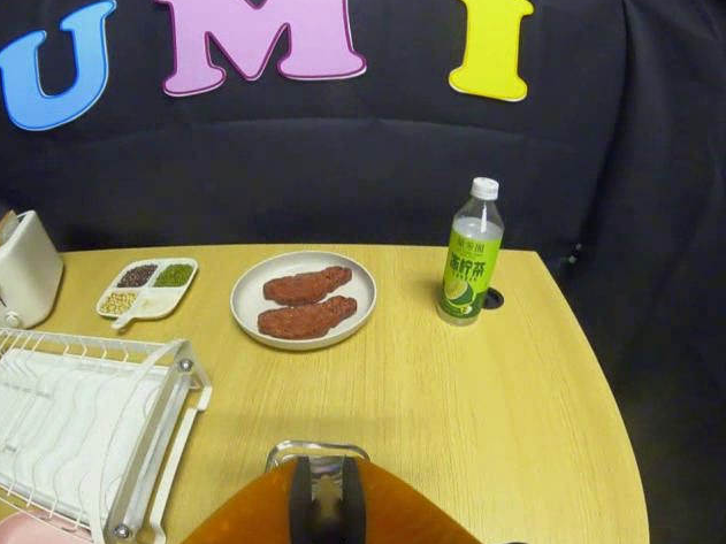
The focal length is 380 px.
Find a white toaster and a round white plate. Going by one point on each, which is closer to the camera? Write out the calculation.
White toaster: pixel (13, 272), depth ~ 43.5 cm
Round white plate: pixel (304, 300), depth ~ 50.3 cm
Comparison: 43.5 < 50.3
Closer: white toaster
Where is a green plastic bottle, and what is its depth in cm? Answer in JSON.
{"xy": [472, 255], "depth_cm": 39.8}
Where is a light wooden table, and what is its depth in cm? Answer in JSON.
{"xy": [481, 424], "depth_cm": 35.6}
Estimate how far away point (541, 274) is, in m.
0.55
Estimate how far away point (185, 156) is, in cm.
60.4
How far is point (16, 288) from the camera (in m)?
0.45
